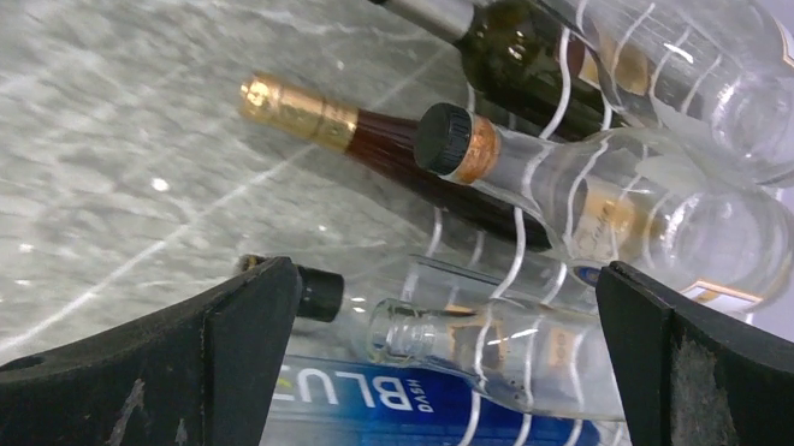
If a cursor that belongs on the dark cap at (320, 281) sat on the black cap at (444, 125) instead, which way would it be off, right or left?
right
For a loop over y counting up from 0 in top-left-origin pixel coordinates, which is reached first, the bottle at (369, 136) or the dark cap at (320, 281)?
the bottle
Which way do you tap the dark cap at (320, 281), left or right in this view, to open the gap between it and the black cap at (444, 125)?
left
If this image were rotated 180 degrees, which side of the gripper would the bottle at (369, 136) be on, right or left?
right
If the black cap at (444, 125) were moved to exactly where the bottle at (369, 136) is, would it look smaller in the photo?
yes
